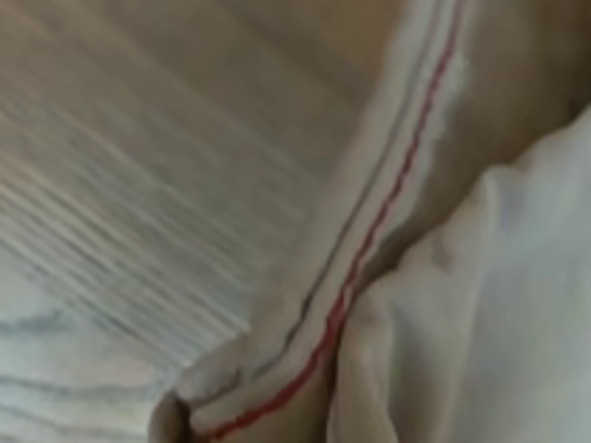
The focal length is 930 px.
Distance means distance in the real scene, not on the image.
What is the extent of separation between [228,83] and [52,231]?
55 mm

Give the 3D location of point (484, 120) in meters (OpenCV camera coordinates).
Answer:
(0.037, -0.020, 0.181)

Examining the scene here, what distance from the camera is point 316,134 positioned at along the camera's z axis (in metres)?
0.208

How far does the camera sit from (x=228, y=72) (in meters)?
0.205

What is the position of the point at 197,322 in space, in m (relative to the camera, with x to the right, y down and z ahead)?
(-0.023, 0.025, 0.224)

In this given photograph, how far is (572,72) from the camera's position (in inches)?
7.40

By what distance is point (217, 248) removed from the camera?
0.715 feet

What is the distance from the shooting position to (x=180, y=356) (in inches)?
8.95

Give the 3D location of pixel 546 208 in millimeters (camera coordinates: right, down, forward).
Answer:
(46, -2, 166)

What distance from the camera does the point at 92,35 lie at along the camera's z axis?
8.06 inches

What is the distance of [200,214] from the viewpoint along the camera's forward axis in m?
0.216

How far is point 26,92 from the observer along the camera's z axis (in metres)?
0.209

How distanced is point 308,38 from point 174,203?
0.049 metres

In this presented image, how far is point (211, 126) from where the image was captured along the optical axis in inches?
8.23
